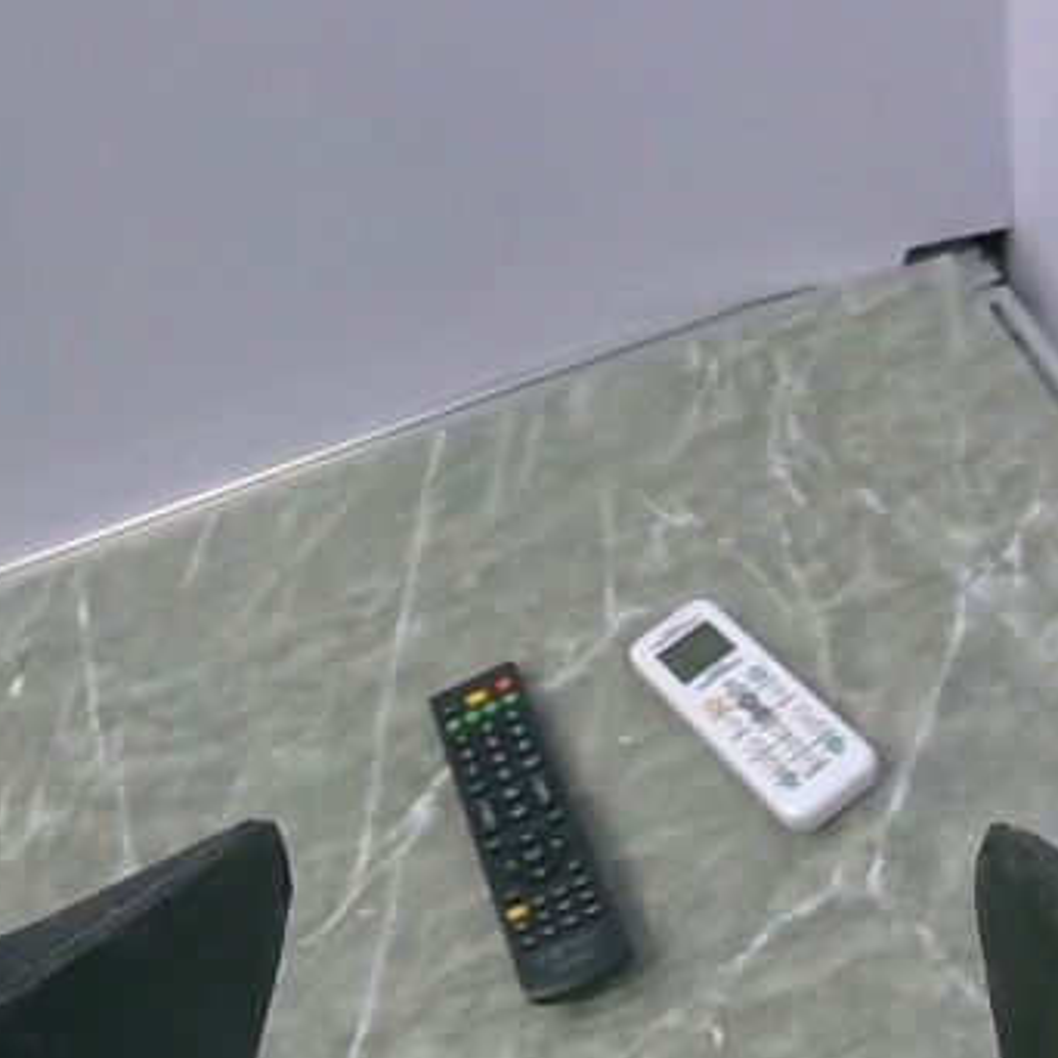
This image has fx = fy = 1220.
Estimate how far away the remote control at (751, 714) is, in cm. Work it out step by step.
Real span: about 4.6 cm
Edges: (716, 748), (790, 678)
Span in pixels = sqrt((790 - 716)^2 + (748 - 678)^2) = 102 px
Depth = focal length * real span / span in pixels = 1220 * 4.6 / 102 = 55.0 cm
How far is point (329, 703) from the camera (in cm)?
63.1
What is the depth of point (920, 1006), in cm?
46.6
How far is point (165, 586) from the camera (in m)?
0.717
